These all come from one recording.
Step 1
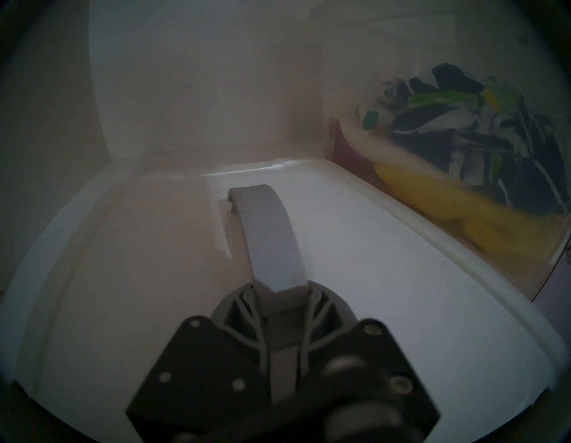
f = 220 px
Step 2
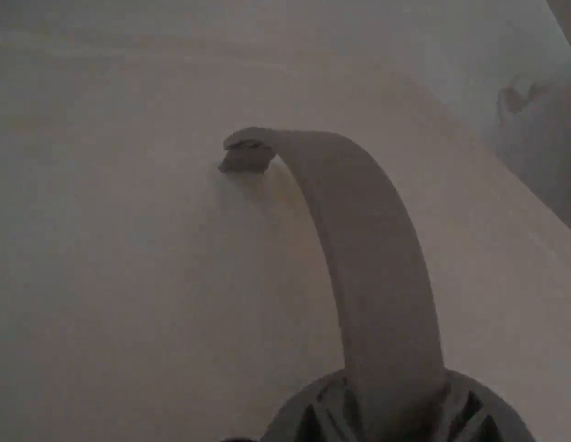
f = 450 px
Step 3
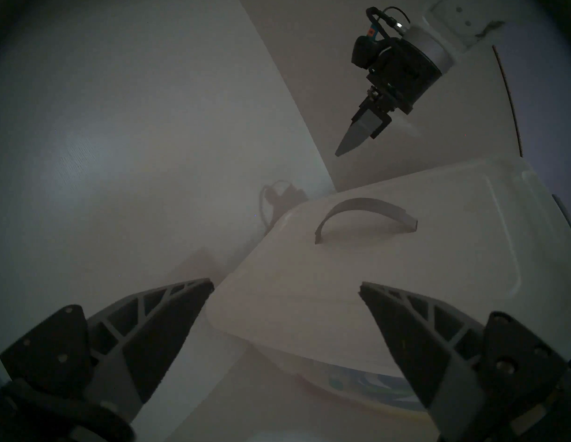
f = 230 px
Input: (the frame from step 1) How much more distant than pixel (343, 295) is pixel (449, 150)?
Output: Around 4.7 cm, I think.
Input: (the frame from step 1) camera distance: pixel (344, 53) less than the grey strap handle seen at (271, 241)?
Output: no
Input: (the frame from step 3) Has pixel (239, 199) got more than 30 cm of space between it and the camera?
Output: yes
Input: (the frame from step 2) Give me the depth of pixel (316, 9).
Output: I'd say 54.2 cm.
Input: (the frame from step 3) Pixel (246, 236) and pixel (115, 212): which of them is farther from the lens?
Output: pixel (246, 236)
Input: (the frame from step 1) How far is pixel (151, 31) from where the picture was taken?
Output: 32.1 cm, roughly.
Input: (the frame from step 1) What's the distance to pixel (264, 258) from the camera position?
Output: Depth: 10.5 cm.
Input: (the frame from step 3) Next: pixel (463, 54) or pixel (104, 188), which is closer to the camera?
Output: I'd say pixel (463, 54).
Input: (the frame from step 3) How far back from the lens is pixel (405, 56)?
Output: The camera is 24.7 cm from pixel (405, 56).
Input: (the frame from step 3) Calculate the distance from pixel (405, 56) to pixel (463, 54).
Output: Looks like 7.4 cm.
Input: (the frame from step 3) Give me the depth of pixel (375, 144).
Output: 61.6 cm, roughly.
